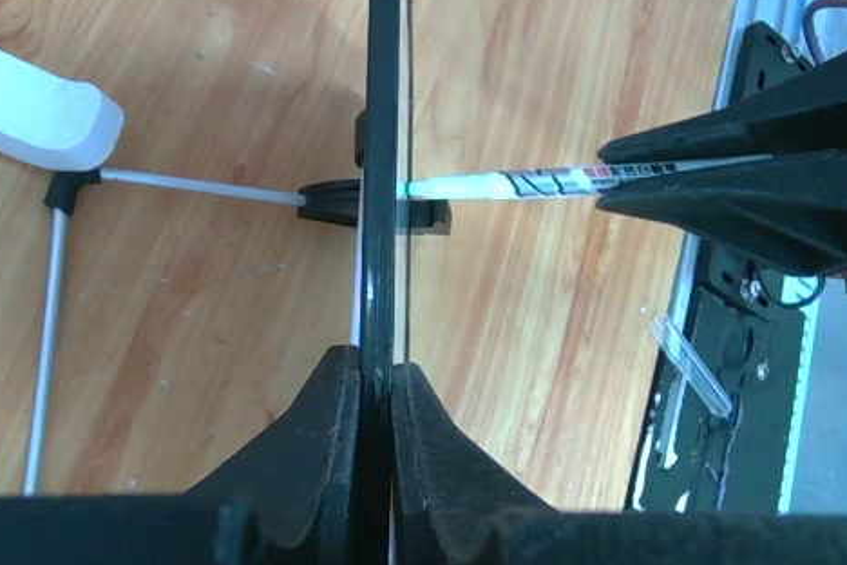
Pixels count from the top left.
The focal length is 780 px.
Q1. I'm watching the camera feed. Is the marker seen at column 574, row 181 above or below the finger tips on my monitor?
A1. Above

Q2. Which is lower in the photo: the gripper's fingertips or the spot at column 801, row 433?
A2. The spot at column 801, row 433

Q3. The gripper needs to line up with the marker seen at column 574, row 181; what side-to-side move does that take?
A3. Right: 6.5cm

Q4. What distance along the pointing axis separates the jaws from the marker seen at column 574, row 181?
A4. 11.3cm

